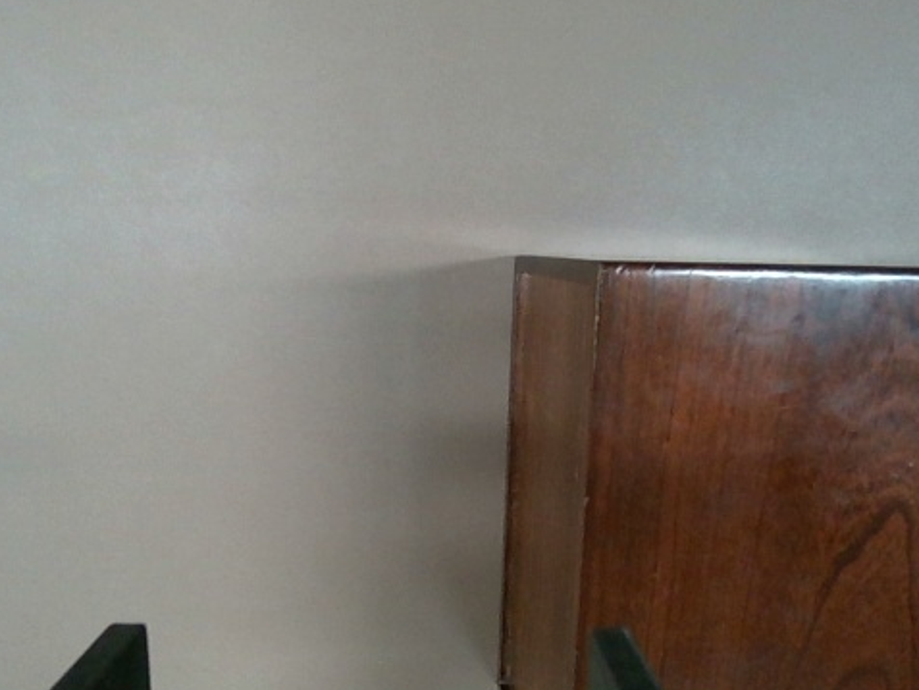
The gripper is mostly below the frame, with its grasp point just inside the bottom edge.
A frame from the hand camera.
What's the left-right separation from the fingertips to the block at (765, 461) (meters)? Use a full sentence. The side offset from the fingertips to the block at (765, 461) works out to 0.178 m right.
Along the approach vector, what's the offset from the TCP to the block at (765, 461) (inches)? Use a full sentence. The remaining forward travel before the fingers are even with the block at (765, 461) is 7.6 in.
